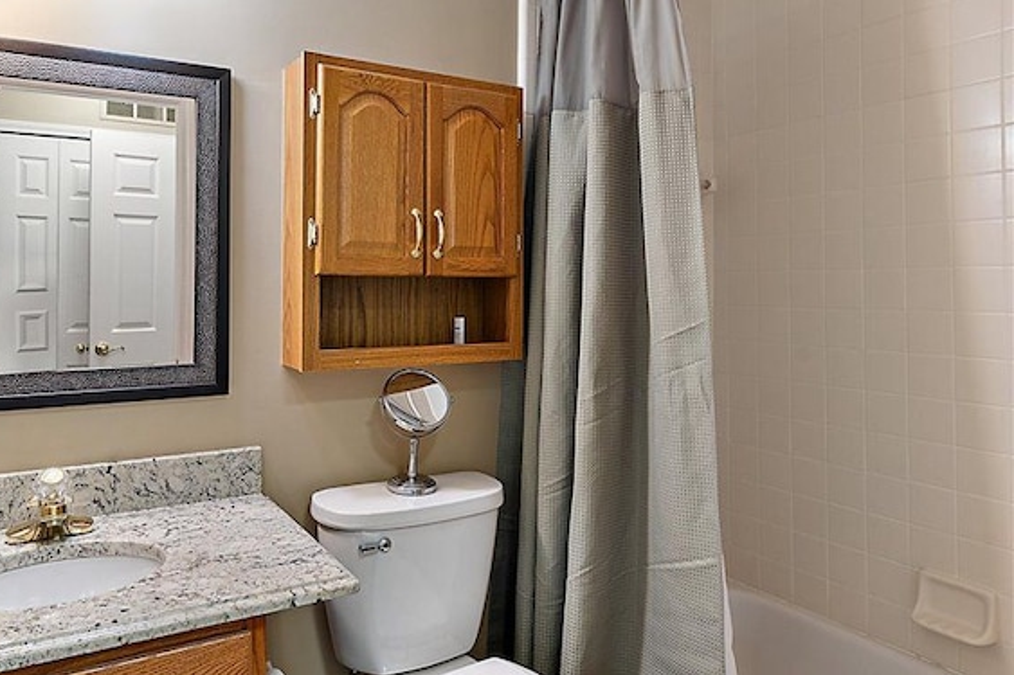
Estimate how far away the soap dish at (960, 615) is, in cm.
198.7
